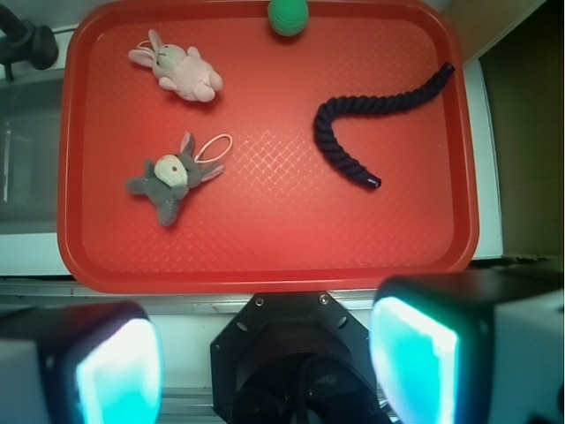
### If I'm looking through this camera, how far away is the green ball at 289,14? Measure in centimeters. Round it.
Roughly 27 centimeters.

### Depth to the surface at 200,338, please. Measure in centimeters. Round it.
Roughly 28 centimeters.

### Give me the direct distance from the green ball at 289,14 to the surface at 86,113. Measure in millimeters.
Roughly 226 millimeters.

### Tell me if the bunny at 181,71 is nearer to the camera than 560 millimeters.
Yes.

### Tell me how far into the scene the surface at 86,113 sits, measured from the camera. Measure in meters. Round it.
Roughly 0.29 meters.

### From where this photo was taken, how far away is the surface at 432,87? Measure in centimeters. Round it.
Roughly 29 centimeters.

